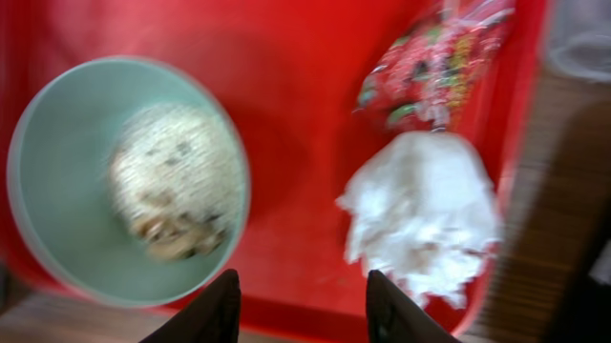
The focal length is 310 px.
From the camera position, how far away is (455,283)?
154 mm

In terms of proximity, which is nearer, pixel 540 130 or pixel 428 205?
pixel 428 205

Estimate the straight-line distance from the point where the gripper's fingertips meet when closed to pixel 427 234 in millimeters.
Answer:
81

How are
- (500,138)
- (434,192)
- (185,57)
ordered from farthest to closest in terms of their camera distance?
(185,57) > (500,138) > (434,192)

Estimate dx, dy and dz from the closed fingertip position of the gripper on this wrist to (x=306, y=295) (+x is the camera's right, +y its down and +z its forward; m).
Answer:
(0.003, 0.044, 0.099)

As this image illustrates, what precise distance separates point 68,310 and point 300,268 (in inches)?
6.55

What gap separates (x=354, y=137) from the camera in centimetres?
18.3

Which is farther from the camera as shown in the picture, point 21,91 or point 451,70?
point 21,91

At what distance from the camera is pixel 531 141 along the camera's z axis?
17.4 centimetres

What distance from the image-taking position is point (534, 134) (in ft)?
0.570

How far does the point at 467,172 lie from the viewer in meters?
0.142

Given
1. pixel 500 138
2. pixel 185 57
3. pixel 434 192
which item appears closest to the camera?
pixel 434 192

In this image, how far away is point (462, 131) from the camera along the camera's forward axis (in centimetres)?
17.6

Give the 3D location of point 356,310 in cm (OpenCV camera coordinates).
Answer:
(3.3, 8.7, 19.2)

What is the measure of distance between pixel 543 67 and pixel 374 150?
0.102 metres

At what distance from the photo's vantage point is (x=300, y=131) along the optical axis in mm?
186

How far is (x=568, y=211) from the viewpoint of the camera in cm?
17.6

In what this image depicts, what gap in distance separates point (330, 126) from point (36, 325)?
247 millimetres

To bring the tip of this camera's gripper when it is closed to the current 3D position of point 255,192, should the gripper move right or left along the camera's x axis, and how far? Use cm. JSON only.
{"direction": "left", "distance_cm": 2.9}

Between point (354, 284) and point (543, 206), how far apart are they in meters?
0.119

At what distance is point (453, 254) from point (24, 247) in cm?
26.2

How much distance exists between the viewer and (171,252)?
15.9 centimetres

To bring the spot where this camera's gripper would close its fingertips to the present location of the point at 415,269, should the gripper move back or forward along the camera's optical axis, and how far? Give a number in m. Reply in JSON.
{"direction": "forward", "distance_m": 0.058}

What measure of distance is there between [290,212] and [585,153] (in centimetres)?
17.1

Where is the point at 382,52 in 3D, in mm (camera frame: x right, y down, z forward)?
(46, -67, 177)

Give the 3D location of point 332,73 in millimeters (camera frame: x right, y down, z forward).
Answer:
(18, -56, 181)
